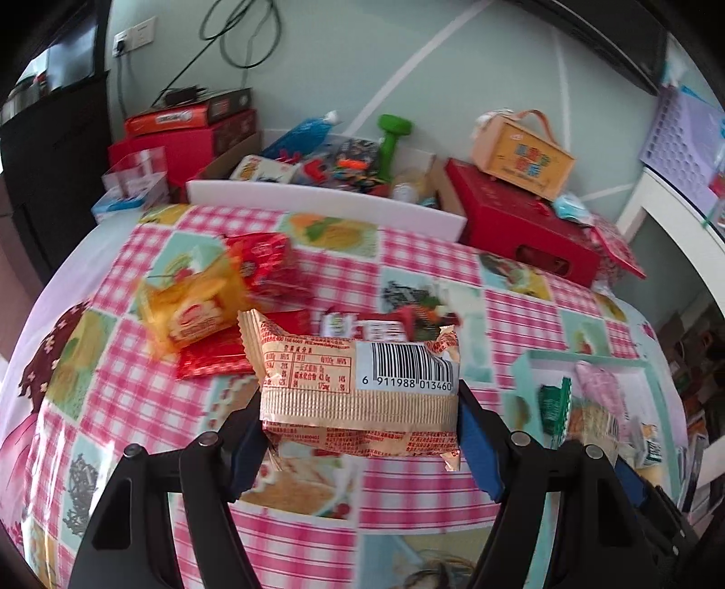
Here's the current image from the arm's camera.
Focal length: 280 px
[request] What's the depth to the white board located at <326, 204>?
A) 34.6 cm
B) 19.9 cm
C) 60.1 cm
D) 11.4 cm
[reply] A) 34.6 cm
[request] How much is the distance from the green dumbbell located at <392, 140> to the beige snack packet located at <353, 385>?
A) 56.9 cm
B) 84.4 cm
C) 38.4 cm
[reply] A) 56.9 cm
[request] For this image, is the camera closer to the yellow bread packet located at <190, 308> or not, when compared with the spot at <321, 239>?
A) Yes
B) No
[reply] A) Yes
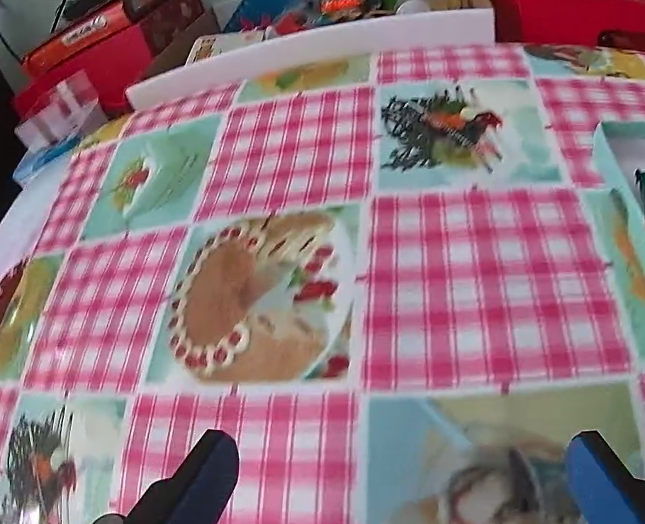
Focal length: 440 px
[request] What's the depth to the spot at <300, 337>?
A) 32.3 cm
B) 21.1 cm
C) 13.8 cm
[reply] B) 21.1 cm
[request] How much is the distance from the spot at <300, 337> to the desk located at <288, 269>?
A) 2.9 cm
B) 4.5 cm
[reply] B) 4.5 cm
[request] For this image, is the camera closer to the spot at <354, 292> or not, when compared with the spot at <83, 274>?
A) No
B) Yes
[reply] B) Yes
